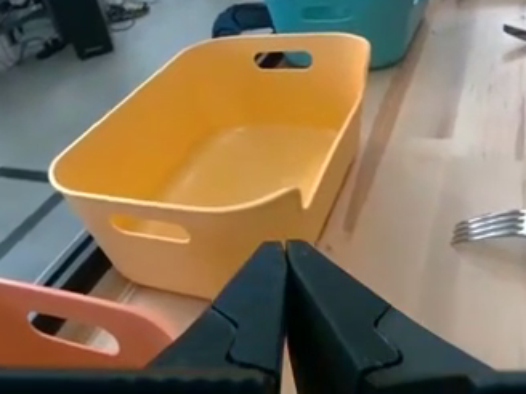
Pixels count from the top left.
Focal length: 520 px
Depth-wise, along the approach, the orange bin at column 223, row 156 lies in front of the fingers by 0.29 m.
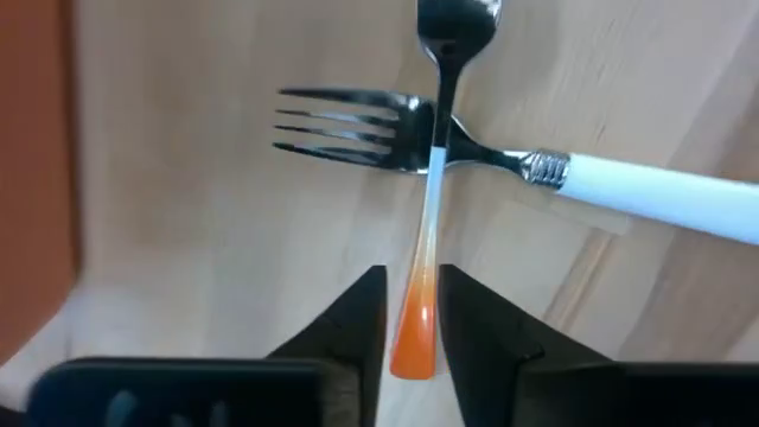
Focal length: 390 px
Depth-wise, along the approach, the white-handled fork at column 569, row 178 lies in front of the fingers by 0.02 m.
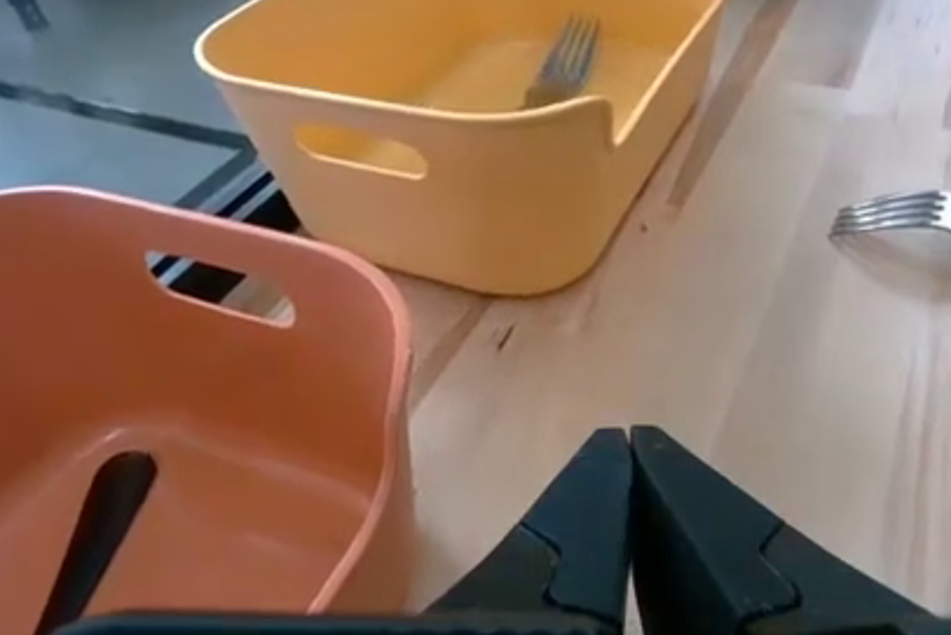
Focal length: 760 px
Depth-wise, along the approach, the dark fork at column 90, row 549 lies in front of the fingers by 0.07 m.
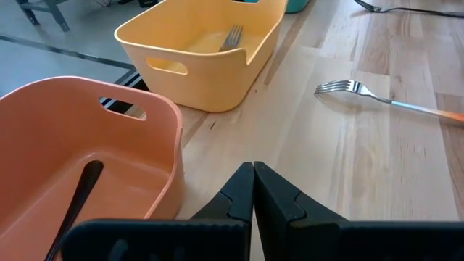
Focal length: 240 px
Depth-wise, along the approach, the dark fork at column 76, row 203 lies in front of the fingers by 0.07 m.
